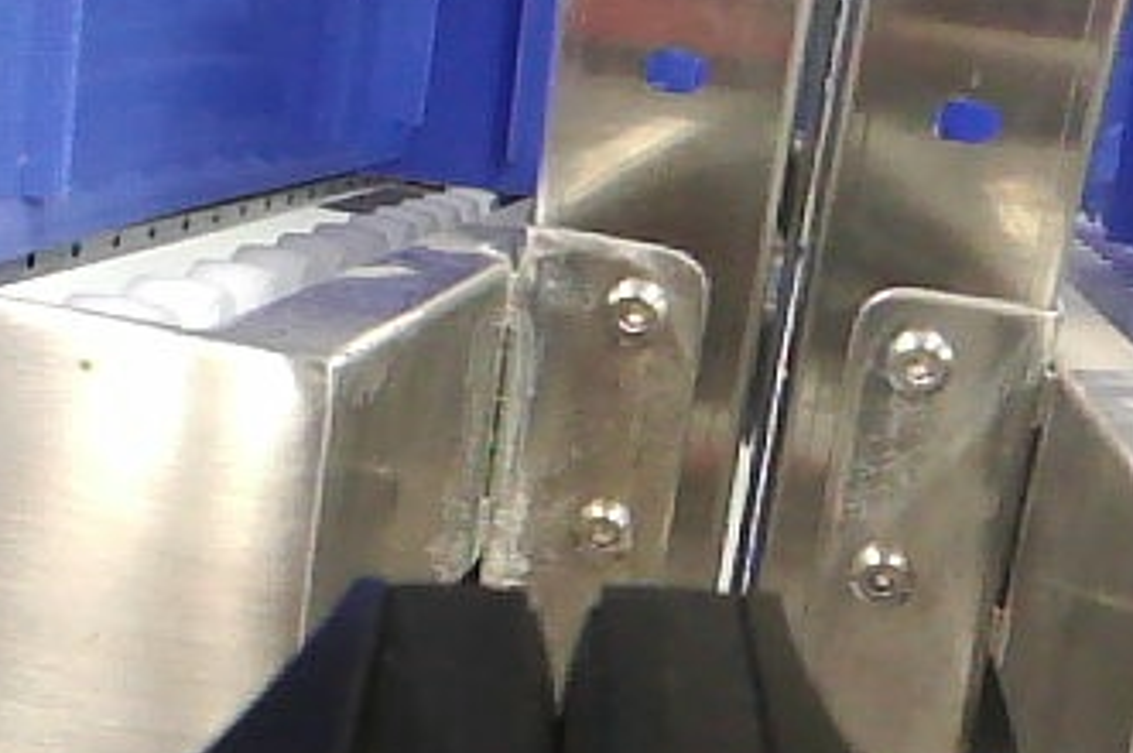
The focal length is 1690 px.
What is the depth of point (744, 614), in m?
0.106
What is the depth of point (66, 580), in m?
0.226
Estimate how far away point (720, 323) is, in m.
0.337
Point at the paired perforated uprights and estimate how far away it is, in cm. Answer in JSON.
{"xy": [874, 107], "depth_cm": 31.9}
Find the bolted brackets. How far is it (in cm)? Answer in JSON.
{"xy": [600, 419], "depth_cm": 35.1}
